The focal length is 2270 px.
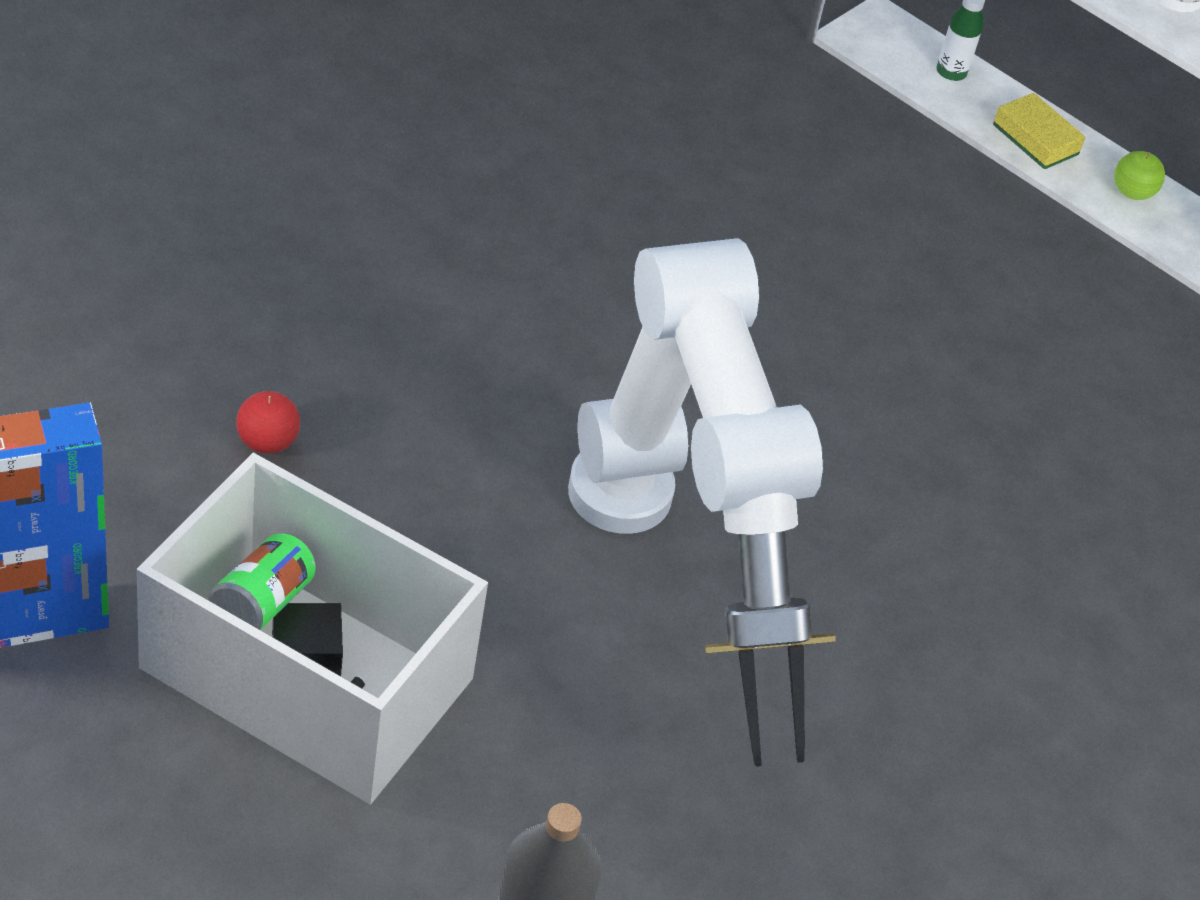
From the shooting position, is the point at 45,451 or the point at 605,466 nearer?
the point at 45,451

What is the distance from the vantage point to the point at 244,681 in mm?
2341

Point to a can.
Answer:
(266, 580)

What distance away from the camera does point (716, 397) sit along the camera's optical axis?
225.9 centimetres

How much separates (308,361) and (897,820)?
910 millimetres

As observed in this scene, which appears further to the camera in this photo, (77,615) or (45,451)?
(77,615)

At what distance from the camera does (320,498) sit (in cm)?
241.0

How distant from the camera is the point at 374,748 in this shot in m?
2.29

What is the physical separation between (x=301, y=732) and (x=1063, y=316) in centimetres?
123.8

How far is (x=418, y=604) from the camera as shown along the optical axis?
2.44m

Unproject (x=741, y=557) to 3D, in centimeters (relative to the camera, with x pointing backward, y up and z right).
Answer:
(-226.5, -10.7, 14.1)

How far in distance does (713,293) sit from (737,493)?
22.5 centimetres

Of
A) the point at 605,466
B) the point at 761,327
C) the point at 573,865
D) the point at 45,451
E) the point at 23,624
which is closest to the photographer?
the point at 573,865

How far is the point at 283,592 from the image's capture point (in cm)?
240.1

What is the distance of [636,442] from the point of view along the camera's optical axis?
2562 mm

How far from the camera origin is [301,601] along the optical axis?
252.5 cm

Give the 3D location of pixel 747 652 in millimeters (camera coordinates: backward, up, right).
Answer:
(-2271, -203, 148)

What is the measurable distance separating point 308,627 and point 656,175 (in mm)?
953
